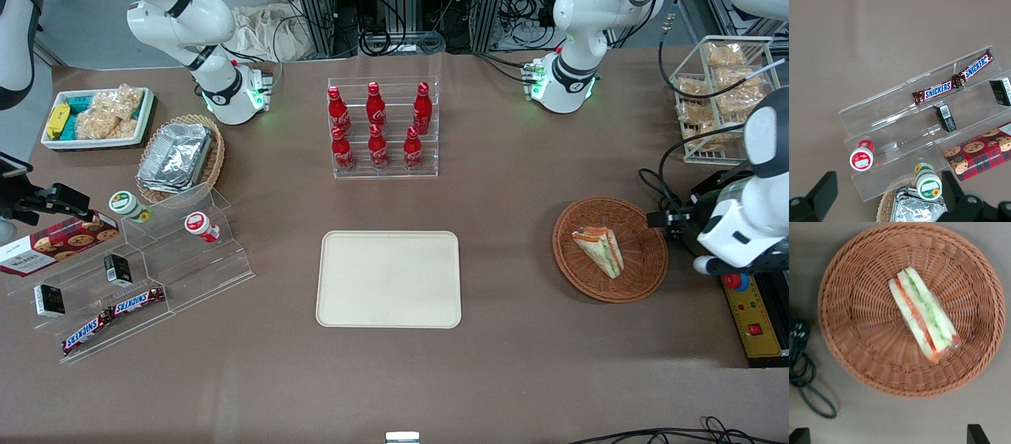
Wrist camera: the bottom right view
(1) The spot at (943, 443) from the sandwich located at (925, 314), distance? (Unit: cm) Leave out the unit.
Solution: 35.1
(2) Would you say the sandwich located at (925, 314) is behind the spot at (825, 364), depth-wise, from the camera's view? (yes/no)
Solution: no
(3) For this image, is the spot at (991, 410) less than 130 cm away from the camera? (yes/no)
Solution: yes
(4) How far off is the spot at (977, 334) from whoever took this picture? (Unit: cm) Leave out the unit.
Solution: 45.1
